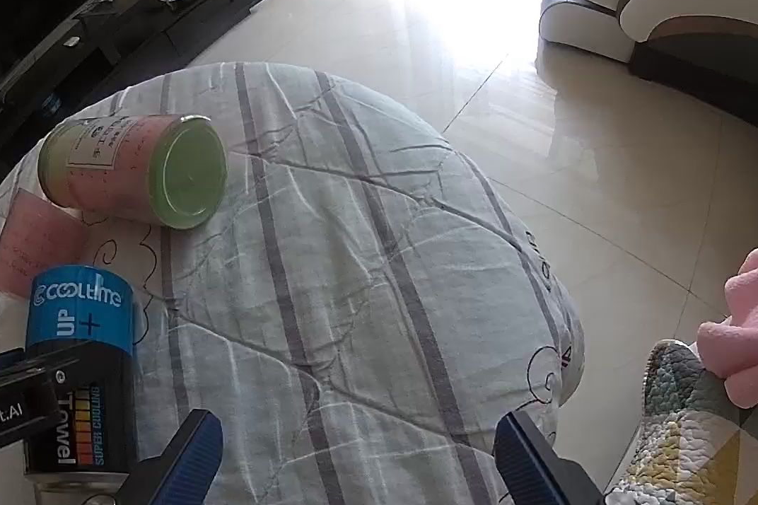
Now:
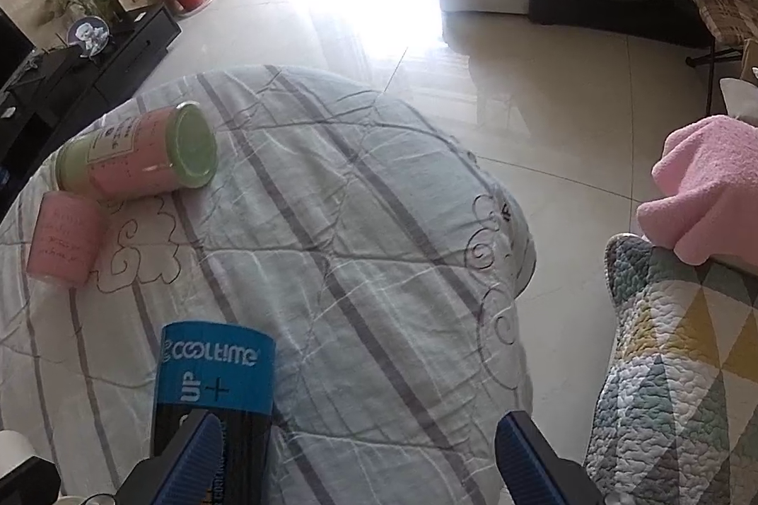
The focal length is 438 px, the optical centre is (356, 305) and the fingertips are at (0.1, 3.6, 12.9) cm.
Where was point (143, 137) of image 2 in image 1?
[127, 154]
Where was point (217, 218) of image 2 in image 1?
[201, 278]
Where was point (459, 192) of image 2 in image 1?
[517, 339]
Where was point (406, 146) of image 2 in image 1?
[464, 249]
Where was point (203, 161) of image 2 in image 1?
[199, 197]
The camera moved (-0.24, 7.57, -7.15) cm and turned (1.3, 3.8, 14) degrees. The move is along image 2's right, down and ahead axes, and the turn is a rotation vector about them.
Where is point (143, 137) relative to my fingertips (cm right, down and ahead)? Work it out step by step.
Match in image 1: (127, 154)
Lens distortion: too large to triangulate
Estimated depth ≈ 26.6 cm
Right of the camera ≈ -15.0 cm
Down from the camera ≈ -11.8 cm
Offset = (right, down, depth) − fingertips = (-15.0, -11.8, 26.6) − (0.1, 3.6, 12.9) = (-15.1, -15.4, 13.7) cm
Between the fingers? no
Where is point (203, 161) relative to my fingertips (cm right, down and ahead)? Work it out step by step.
Match in image 1: (199, 197)
Lens distortion: too large to triangulate
Estimated depth ≈ 30.4 cm
Right of the camera ≈ -11.5 cm
Down from the camera ≈ -10.8 cm
Offset = (right, down, depth) − fingertips = (-11.5, -10.8, 30.4) − (0.1, 3.6, 12.9) = (-11.6, -14.4, 17.5) cm
Between the fingers? no
